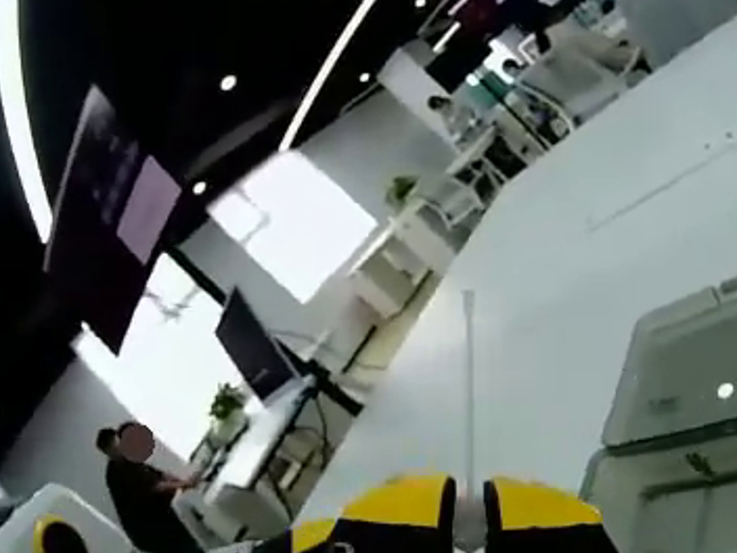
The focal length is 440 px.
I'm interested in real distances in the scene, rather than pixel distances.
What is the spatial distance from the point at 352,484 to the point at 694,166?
24.50 inches

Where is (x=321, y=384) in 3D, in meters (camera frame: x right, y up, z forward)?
(-0.117, -0.250, 1.020)

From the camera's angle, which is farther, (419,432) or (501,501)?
(419,432)

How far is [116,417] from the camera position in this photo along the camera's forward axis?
157.34 inches

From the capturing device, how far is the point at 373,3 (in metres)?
4.299

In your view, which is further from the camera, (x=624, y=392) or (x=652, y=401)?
(x=624, y=392)

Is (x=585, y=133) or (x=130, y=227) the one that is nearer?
(x=130, y=227)

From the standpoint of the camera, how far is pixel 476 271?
33.45 inches

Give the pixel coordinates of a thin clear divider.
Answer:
[470,373]

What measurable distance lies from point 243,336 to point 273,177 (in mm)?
4967

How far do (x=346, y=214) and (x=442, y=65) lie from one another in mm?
2542

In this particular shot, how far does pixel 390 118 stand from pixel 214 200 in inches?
103.92

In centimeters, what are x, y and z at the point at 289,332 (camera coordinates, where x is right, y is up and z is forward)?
(-92.0, -62.8, 504.7)

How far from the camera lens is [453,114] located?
4.185 meters

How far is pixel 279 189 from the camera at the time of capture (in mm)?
5600

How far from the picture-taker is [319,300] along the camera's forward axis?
17.220 feet

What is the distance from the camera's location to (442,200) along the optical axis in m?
3.718

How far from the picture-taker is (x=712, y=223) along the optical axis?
30.6cm
